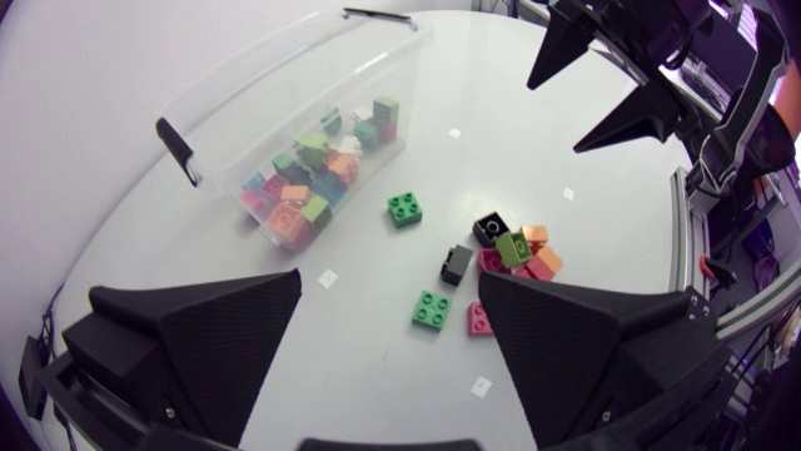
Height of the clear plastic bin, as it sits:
179 millimeters
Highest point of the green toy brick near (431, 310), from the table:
22 millimeters
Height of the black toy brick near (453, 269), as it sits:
32 millimeters
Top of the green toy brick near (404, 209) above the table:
23 millimeters
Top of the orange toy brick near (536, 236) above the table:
32 millimeters
